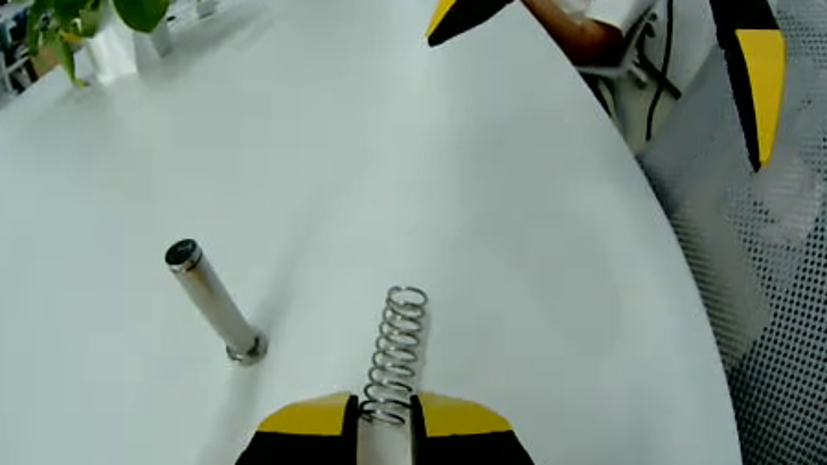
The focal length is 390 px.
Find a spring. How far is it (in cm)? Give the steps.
Position in the image: (396, 348)
Edges: (376, 350), (422, 362)
Apparent size = sqrt((422 - 376)^2 + (362 - 350)^2) = 48 px
Physical size: about 1.8 cm
Depth = focal length * physical size / apparent size = 390 * 1.8 / 48 = 14.6 cm
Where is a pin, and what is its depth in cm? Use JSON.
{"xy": [212, 300], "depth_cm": 11.7}
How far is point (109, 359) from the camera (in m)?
0.142
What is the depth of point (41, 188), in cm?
26.6
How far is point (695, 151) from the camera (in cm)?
16.4
